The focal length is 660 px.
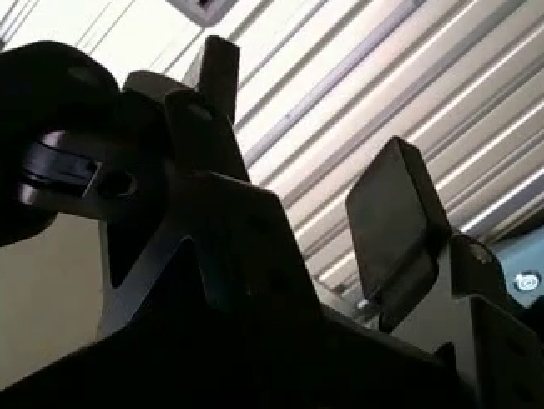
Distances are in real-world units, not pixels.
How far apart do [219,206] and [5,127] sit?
32 millimetres

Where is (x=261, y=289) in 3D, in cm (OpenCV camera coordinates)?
(-0.1, 1.0, 8.1)

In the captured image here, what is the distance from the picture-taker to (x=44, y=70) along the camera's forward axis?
3.99 inches

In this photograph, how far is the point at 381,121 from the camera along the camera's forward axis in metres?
0.394

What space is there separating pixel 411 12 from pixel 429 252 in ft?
0.842

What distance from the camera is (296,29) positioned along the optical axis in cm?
35.9

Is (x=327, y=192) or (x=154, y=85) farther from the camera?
(x=327, y=192)

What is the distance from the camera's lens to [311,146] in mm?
404

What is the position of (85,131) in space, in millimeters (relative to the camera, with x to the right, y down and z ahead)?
(-29, -11, 102)

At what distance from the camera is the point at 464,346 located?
0.096m

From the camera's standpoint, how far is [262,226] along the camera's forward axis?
91 millimetres

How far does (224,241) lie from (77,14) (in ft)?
1.013

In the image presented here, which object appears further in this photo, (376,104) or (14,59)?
(376,104)

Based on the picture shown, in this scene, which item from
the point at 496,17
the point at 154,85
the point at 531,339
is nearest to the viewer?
the point at 531,339

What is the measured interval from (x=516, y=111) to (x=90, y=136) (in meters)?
0.337

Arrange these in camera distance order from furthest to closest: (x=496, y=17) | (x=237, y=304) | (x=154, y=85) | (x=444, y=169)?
(x=444, y=169) > (x=496, y=17) > (x=154, y=85) > (x=237, y=304)

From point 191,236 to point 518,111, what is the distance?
341 mm

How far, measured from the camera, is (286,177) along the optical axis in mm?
417

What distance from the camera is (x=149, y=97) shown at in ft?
0.388

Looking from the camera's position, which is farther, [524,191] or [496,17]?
[524,191]

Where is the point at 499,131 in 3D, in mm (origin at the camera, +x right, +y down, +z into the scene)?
(138, -45, 397)

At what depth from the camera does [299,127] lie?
1.300 ft

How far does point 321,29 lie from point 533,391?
297 millimetres
